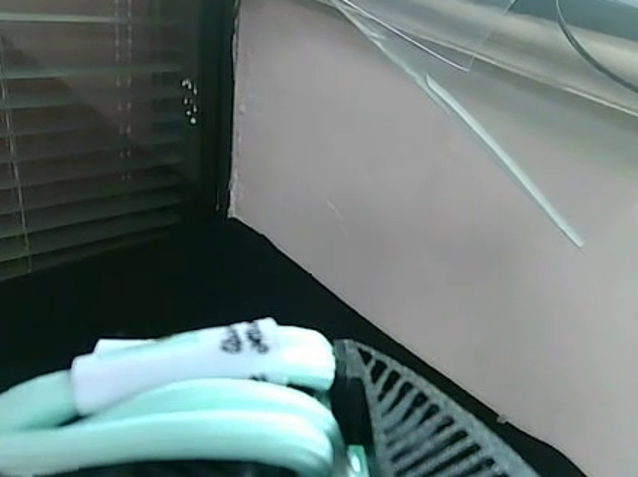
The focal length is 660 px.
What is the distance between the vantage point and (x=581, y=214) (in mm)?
392

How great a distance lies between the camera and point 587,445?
0.45 metres

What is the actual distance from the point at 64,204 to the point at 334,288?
0.24 meters

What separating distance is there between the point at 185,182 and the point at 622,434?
44.2cm

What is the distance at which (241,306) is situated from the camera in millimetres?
600

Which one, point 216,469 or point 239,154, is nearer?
point 216,469

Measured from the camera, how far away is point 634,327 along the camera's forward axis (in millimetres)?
394

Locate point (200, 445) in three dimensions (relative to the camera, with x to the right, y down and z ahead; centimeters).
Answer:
(-1.7, 3.0, 9.5)

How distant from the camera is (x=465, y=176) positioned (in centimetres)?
45.1

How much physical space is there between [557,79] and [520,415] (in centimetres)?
25.8

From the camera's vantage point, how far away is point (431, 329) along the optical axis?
533mm

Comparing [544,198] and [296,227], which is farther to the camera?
[296,227]

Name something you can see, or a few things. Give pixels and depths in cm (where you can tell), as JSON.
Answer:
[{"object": "pale wall", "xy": [504, 266], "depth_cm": 45.4}, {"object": "white tag", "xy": [185, 354]}]

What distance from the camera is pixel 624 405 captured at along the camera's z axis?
41.9 centimetres

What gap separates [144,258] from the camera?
2.145 ft

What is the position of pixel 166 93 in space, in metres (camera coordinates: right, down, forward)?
(-0.135, -0.129, 0.597)

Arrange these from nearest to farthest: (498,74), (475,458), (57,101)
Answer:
(475,458) → (498,74) → (57,101)

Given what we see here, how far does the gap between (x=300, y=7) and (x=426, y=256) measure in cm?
21.5
